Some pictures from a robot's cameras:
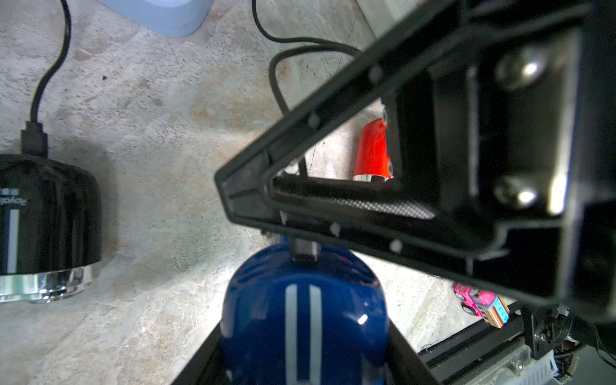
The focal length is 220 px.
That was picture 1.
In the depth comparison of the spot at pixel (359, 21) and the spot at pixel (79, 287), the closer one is the spot at pixel (79, 287).
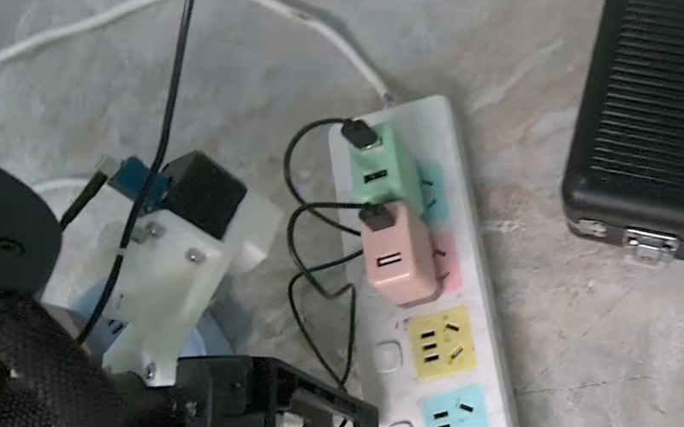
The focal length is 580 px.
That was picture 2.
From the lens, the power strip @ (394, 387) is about 31.3 cm away.
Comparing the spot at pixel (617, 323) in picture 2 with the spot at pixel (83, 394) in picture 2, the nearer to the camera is the spot at pixel (83, 394) in picture 2.
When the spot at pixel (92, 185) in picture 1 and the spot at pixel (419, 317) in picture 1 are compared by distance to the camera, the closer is the spot at pixel (92, 185) in picture 1.
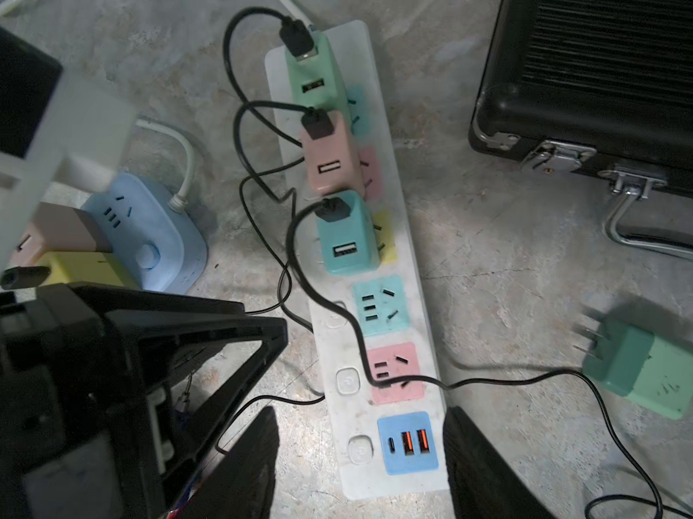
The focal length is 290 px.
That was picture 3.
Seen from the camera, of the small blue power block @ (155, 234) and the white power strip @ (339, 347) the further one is the small blue power block.
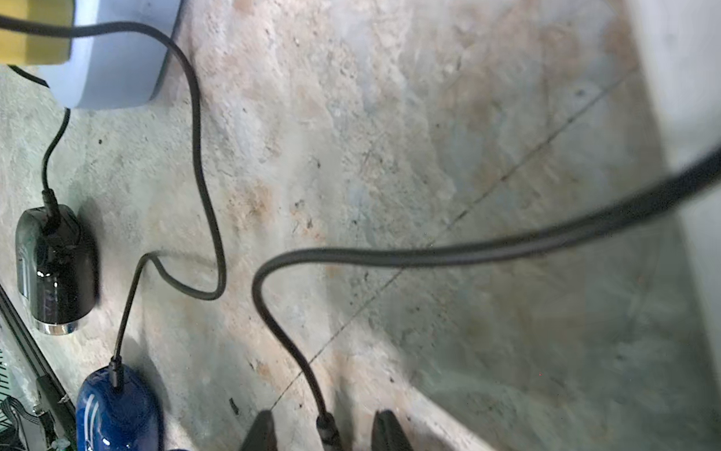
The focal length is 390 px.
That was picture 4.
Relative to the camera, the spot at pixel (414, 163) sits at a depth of 9.0 cm.
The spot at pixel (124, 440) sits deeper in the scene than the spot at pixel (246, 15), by 8.7 cm.
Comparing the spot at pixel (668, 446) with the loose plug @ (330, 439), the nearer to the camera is the spot at pixel (668, 446).
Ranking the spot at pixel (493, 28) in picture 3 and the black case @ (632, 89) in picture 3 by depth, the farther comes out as the spot at pixel (493, 28) in picture 3.
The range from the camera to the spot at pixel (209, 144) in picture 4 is 13.0 cm.
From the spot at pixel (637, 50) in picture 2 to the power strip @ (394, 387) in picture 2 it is 21.4 cm.
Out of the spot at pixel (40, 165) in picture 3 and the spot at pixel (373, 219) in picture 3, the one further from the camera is the spot at pixel (373, 219) in picture 3.
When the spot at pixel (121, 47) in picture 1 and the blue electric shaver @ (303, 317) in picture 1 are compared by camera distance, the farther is the spot at pixel (121, 47) in picture 1.
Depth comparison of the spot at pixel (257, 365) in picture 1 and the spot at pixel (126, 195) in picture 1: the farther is the spot at pixel (126, 195) in picture 1.
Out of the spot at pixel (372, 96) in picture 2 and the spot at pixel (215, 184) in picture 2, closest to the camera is the spot at pixel (215, 184) in picture 2.
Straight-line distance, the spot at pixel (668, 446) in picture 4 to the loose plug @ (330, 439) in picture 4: 8.3 cm.
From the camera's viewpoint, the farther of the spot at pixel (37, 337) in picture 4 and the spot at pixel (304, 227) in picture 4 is the spot at pixel (37, 337) in picture 4.
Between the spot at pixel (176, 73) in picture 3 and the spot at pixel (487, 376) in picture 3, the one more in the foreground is the spot at pixel (487, 376) in picture 3.
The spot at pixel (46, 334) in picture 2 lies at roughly 17.1 cm from the camera.
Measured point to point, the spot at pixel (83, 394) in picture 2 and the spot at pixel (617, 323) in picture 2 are 25.2 cm apart.
